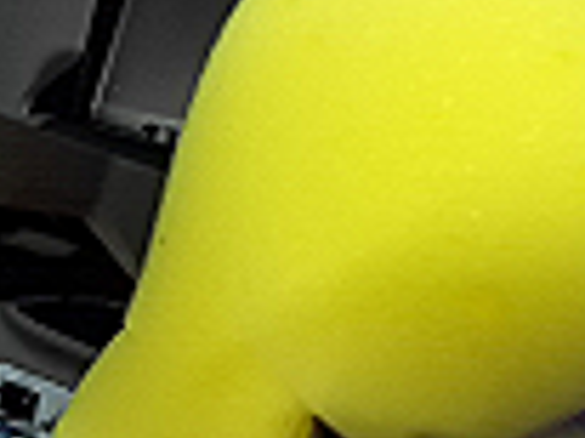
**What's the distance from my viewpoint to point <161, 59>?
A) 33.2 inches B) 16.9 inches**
B

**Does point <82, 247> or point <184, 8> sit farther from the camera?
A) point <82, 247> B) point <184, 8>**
B

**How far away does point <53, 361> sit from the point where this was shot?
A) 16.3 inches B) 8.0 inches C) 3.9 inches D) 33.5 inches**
A

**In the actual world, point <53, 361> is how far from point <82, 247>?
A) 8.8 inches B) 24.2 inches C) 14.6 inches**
A

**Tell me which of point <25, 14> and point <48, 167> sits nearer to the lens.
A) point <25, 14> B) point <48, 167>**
B

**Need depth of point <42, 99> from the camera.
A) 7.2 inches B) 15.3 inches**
B

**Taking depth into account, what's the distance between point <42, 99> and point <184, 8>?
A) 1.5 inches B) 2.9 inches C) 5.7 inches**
C

